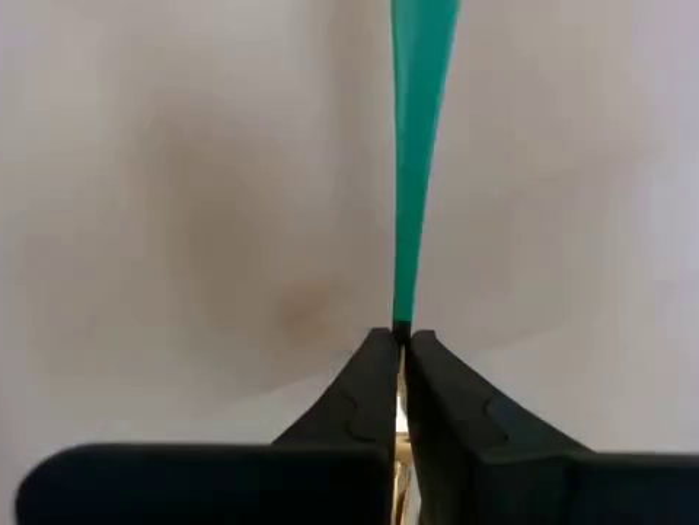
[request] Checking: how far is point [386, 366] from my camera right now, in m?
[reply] It's about 0.082 meters away.
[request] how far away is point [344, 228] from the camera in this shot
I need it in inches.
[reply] I'd say 4.6 inches.
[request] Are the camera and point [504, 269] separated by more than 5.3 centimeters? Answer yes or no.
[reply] yes
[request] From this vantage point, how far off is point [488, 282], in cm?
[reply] 13.0 centimeters, roughly.
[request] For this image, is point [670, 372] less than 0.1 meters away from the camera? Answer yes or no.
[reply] no
